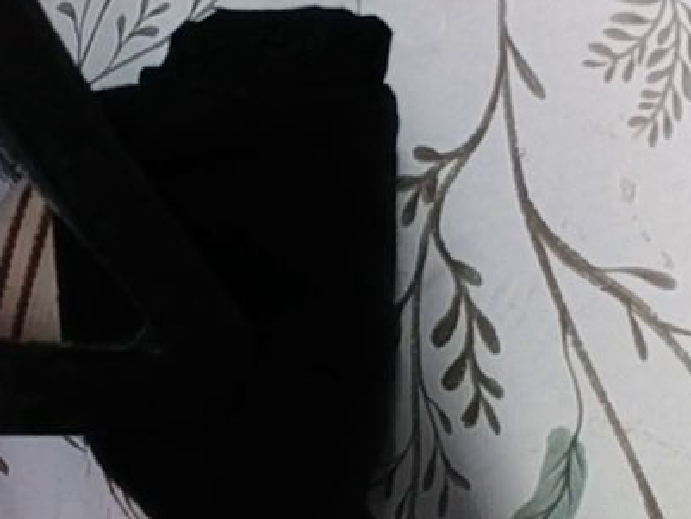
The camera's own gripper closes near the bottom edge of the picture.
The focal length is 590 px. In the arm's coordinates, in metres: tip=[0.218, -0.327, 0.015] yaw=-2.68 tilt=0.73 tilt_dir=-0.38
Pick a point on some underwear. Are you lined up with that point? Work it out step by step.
Underwear: pixel (290, 181)
Where the gripper would land if lowered vertically: (306, 479)
Gap right in the image ≈ 0.010 m (measured in the arm's xy plane; from this camera angle, the point appears left of the landing spot)
Gap up in the image ≈ 0.055 m
Image right, in the arm's axes = (cos(yaw), sin(yaw)) = (cos(-2.68), sin(-2.68)) = (-0.895, -0.445)
Image up, in the arm's axes = (-sin(yaw), cos(yaw)) = (0.445, -0.895)
Move = gap right * image right + gap up * image up = 0.010 * (-0.895, -0.445) + 0.055 * (0.445, -0.895) = (0.016, -0.054) m
Goal = tip + move = (0.218, -0.327) + (0.016, -0.054) = (0.234, -0.381) m
Distance to move = sqrt(0.016^2 + (-0.054)^2) = 0.056 m
Lined up (within 0.02 m)? 0.056 >= 0.02, so no
